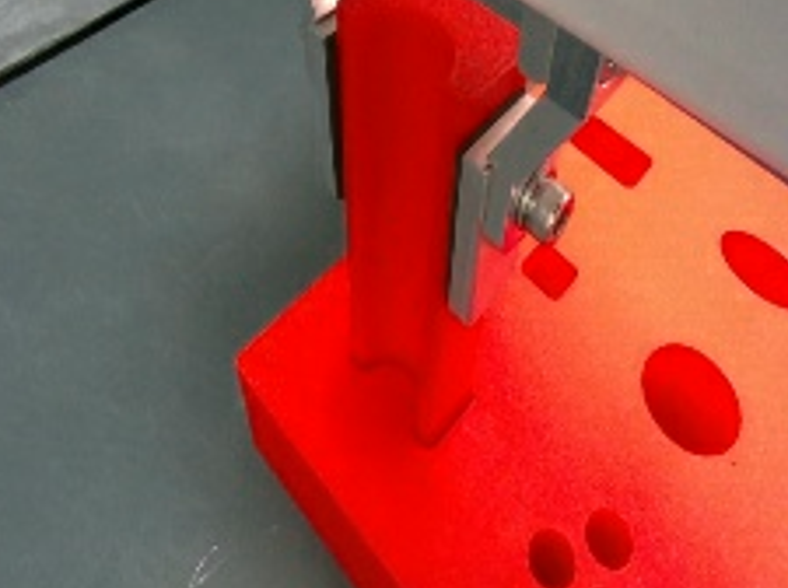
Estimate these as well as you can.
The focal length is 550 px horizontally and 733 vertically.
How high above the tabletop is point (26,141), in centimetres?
0.0

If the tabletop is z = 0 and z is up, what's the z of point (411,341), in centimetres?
8.6

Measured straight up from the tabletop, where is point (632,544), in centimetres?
5.0

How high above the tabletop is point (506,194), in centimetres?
13.9

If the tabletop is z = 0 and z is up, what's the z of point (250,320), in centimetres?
0.0

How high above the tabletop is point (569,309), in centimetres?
5.1

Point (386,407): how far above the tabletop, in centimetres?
5.1

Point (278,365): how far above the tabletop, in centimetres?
5.1

